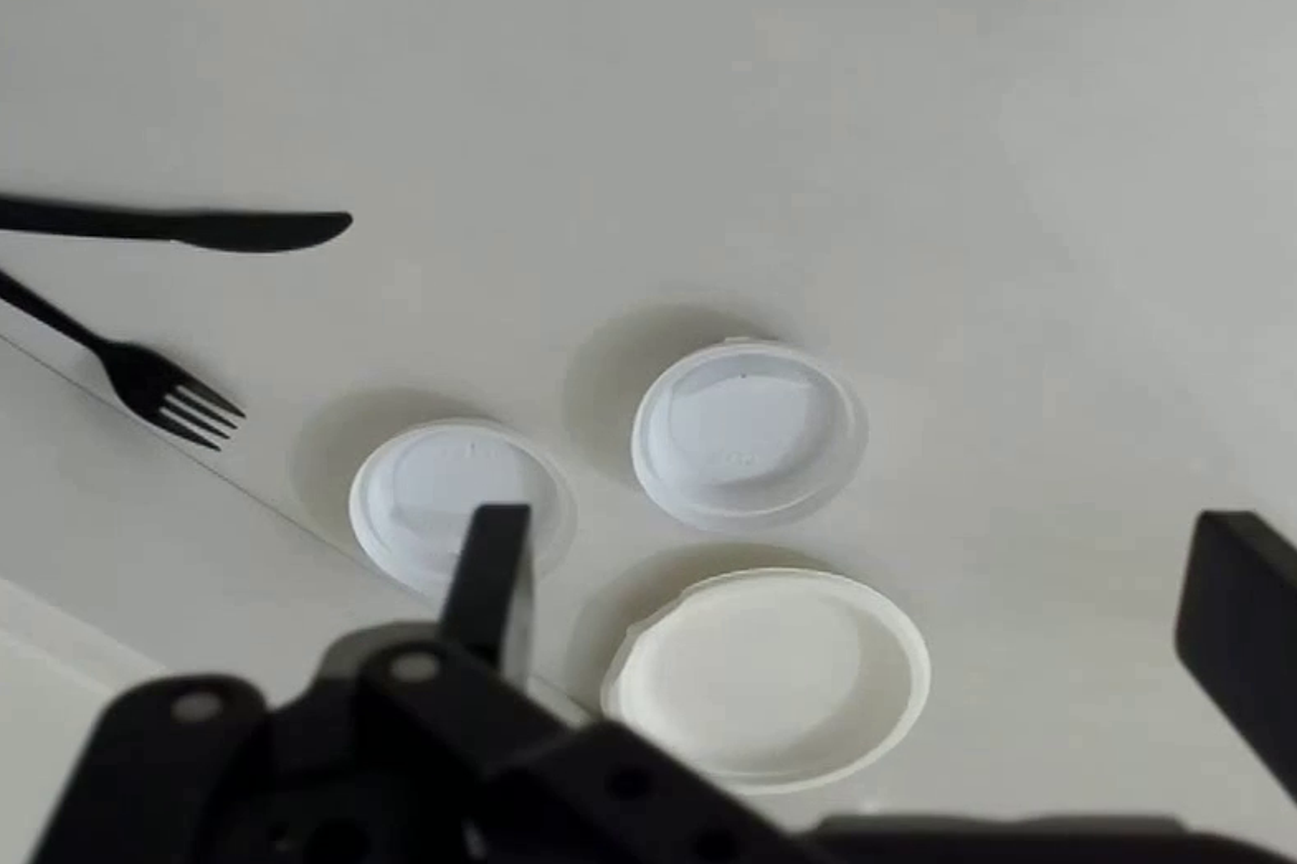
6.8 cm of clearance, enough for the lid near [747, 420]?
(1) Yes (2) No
(2) No
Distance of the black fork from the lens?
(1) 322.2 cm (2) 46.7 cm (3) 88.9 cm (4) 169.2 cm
(2) 46.7 cm
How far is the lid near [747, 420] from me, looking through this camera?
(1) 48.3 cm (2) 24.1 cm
(1) 48.3 cm
